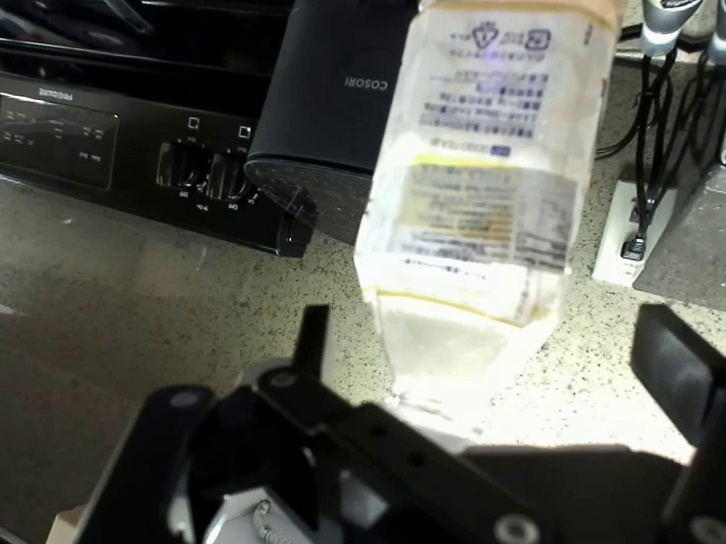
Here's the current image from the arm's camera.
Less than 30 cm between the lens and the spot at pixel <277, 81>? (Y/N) N
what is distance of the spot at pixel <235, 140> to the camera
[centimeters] 62.2 cm
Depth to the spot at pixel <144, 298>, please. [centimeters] 79.5 cm
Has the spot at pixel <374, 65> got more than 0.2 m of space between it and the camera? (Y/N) Y
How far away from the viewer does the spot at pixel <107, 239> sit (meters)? 0.844 m
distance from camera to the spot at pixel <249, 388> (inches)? 4.6 in
